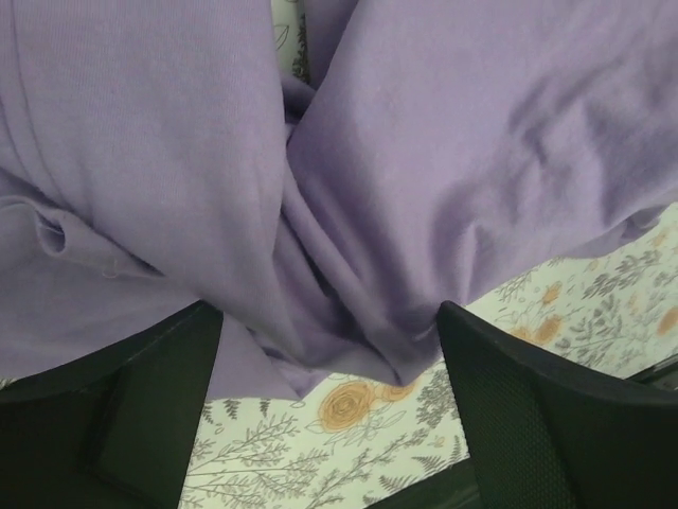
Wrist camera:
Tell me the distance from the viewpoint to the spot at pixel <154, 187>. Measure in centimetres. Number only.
11.7

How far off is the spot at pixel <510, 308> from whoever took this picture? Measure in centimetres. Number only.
30.1

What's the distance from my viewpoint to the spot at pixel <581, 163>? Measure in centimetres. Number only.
17.1

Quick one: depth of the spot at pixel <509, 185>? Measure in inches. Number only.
6.7

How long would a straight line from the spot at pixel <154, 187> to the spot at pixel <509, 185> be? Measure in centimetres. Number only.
13.4

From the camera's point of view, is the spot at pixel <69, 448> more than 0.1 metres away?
No

